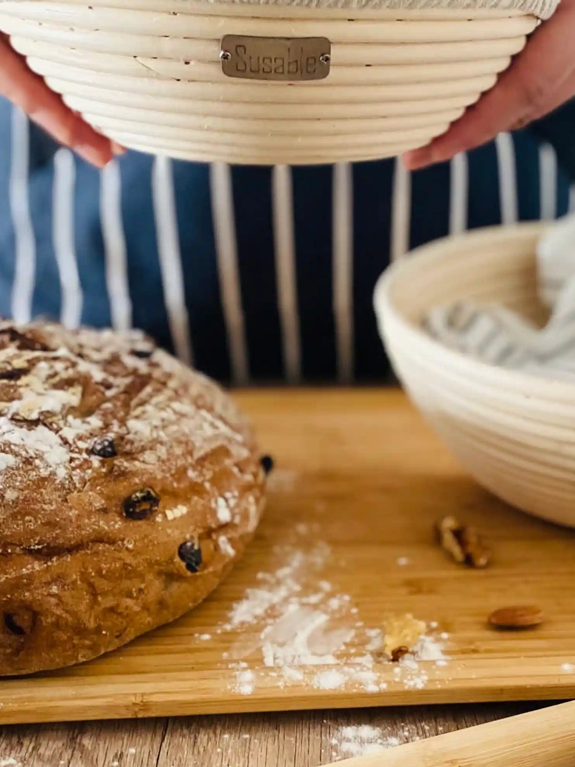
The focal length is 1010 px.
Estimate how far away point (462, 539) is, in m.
0.731
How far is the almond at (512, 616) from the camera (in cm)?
64.8
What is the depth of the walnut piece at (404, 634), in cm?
63.2
